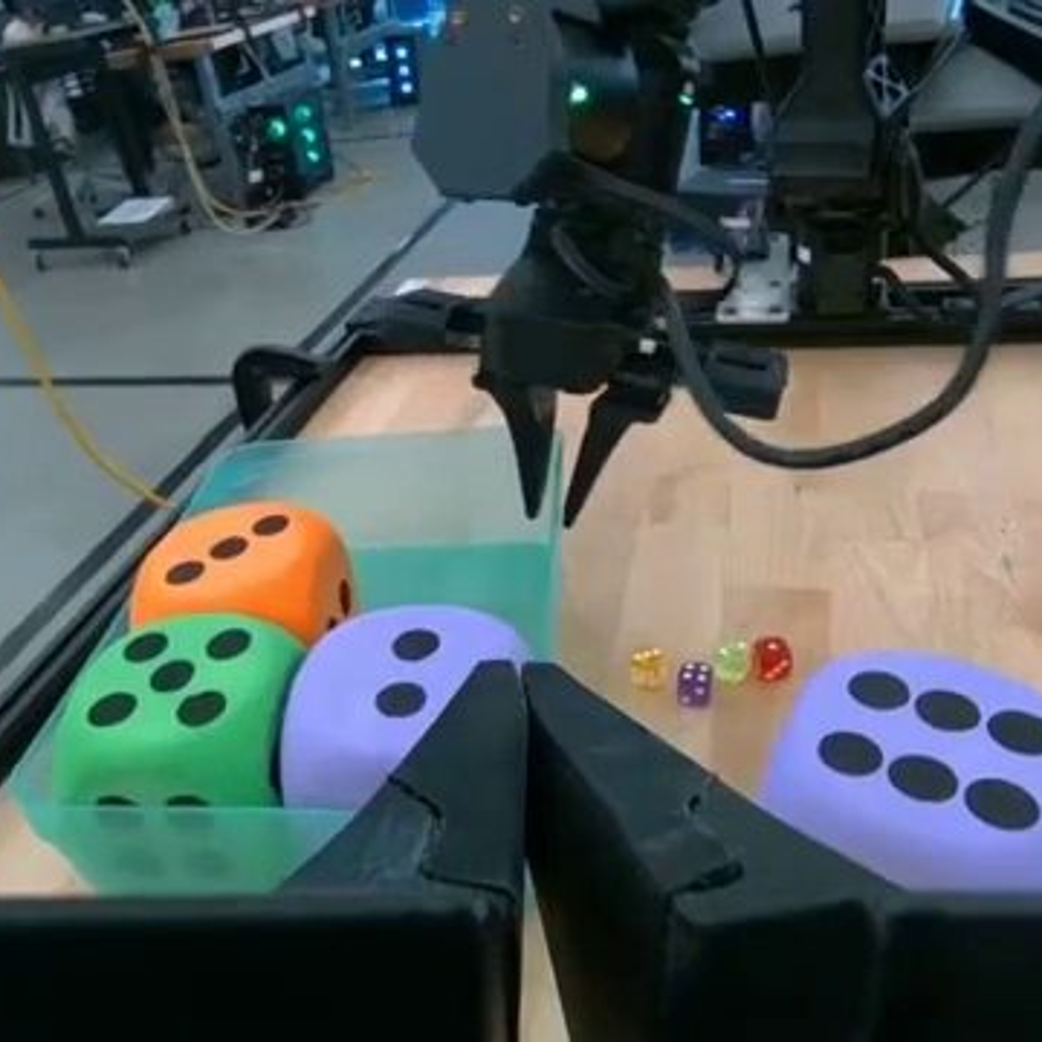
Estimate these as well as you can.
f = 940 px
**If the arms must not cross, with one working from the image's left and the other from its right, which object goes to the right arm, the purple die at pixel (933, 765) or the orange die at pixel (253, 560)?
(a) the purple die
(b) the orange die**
(a)

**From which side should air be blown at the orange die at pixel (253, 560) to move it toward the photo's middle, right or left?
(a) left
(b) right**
(a)

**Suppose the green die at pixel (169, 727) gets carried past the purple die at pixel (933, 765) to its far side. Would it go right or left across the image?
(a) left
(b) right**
(b)

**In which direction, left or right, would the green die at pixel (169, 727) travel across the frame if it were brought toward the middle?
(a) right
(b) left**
(a)

